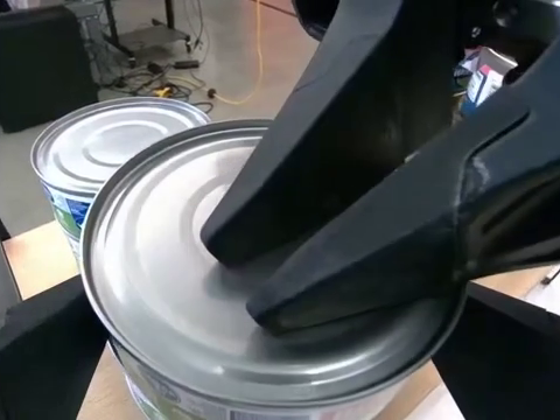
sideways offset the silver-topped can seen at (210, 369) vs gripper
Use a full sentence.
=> The side-to-side move that centers the gripper on the silver-topped can seen at (210, 369) is 1.3 cm to the left.
